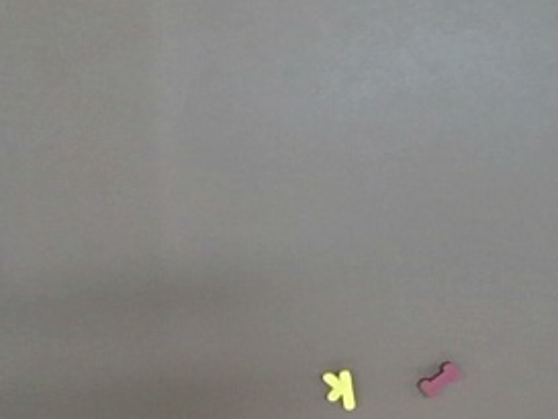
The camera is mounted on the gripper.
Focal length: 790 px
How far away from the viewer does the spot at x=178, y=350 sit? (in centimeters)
64.5
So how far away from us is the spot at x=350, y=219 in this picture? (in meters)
0.636
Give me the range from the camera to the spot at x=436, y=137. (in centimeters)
63.0
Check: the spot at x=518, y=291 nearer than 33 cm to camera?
No.
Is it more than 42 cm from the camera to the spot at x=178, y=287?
Yes.
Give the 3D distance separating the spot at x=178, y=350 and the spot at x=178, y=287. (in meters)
0.053
